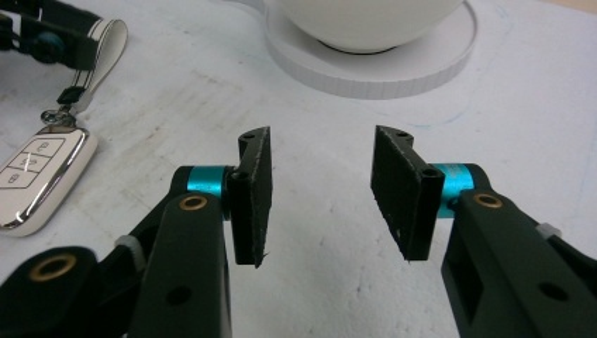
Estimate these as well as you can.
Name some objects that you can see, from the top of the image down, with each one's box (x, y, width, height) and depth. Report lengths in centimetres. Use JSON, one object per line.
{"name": "white bowl", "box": [276, 0, 187, 54], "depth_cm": 17.7}
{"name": "white round plate", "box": [230, 0, 247, 100], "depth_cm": 21.0}
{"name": "white car key fob", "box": [0, 125, 97, 112], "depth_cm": 17.0}

